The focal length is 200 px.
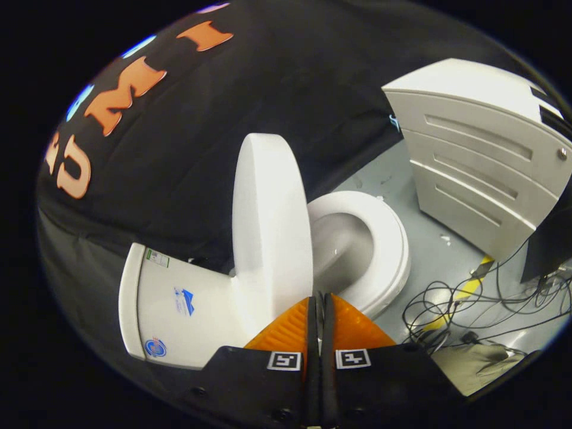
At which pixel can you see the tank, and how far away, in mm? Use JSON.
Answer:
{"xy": [176, 310], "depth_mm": 338}

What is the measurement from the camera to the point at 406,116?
0.318m

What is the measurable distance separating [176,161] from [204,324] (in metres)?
0.699

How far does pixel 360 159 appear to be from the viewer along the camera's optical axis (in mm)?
1005

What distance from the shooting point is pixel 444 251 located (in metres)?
0.544

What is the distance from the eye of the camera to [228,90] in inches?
22.84

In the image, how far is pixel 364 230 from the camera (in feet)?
1.553

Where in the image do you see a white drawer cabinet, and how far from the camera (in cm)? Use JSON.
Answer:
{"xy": [481, 166], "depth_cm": 22.5}

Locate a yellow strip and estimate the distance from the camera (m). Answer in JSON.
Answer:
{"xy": [460, 295], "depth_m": 0.413}

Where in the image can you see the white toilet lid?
(266,220)

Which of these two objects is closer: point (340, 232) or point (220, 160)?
point (340, 232)

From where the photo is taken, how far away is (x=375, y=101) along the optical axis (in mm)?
767

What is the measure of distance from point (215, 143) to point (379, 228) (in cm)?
71.2

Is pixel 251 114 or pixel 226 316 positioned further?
pixel 251 114

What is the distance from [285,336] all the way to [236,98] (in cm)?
82.1

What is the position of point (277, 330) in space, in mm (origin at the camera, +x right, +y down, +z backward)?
(-8, 75, -93)

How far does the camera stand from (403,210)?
29.13 inches

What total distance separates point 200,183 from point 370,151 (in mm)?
914

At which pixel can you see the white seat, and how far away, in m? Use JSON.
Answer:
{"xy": [391, 239], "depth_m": 0.312}

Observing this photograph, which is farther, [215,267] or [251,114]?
[215,267]

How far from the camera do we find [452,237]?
1.784 ft

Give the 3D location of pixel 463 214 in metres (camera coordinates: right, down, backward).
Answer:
(0.513, -0.008, -0.397)

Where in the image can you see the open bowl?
(340, 242)
